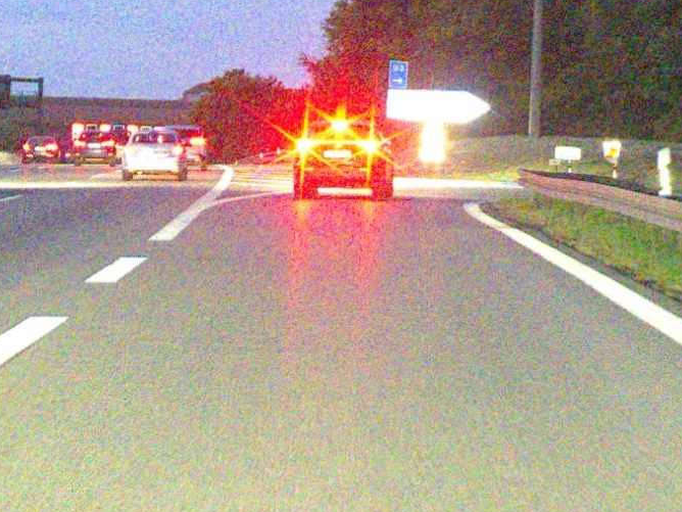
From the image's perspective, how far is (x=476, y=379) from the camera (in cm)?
2021

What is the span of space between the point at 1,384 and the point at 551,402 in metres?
3.31

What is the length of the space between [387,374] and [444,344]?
2.58m

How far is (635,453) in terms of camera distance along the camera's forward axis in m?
15.8

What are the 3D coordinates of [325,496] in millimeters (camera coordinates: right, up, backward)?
(-63, -958, -14075)

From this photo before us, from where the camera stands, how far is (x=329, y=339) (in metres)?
23.9

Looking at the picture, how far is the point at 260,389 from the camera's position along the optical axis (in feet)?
63.3

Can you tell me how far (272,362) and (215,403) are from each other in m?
3.38

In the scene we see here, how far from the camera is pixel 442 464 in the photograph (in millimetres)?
15252

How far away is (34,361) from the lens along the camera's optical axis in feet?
71.3

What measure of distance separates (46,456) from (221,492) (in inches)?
67.6

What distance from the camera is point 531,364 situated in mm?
21680

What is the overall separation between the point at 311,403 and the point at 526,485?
3978 millimetres

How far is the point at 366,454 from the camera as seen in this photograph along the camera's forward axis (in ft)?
51.9

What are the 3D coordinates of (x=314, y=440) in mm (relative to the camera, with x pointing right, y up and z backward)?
(-123, -861, -16419)

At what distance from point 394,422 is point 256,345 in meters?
5.61

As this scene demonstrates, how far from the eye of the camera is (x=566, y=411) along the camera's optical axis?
18147 mm

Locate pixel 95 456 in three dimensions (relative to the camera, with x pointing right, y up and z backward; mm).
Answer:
(-1098, -889, -15712)
